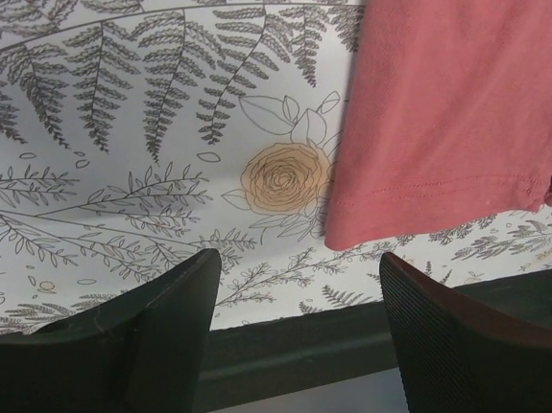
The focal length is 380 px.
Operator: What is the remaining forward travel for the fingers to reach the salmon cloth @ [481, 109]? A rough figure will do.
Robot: 6 cm
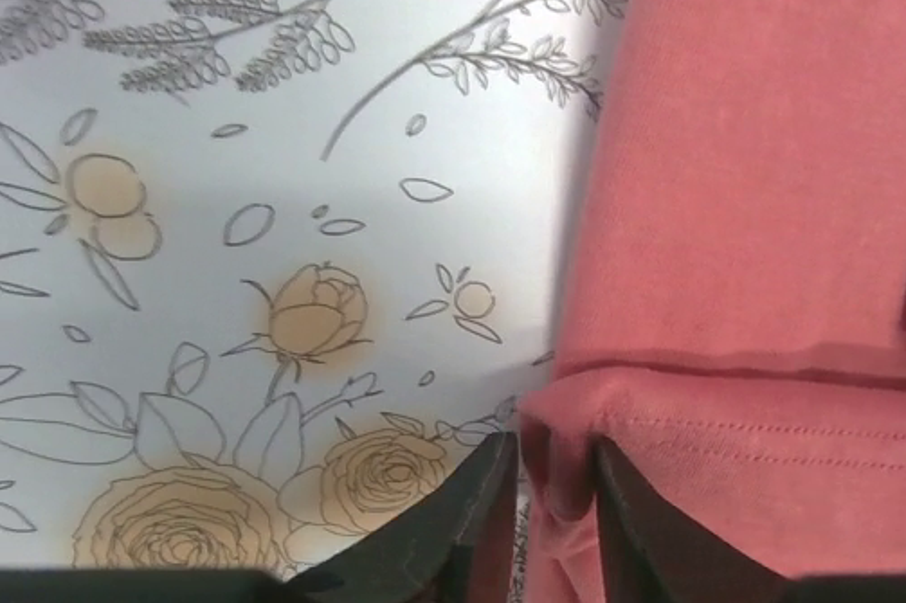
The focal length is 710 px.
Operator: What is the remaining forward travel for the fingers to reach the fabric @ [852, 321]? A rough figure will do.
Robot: 2 cm
